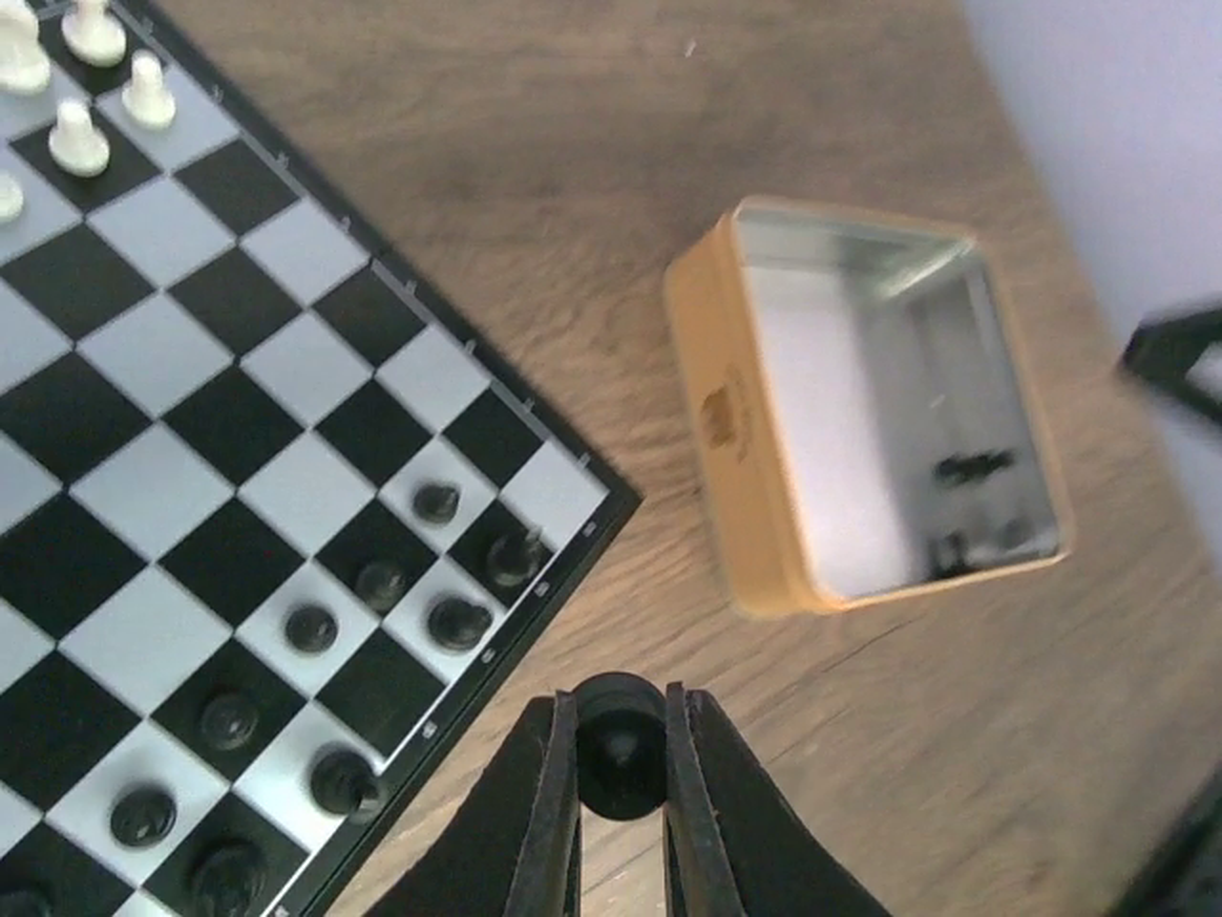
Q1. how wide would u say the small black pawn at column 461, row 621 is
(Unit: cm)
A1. 2.0

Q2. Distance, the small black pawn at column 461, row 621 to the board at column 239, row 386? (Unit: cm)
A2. 10.8

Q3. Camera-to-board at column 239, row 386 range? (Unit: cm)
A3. 24.9

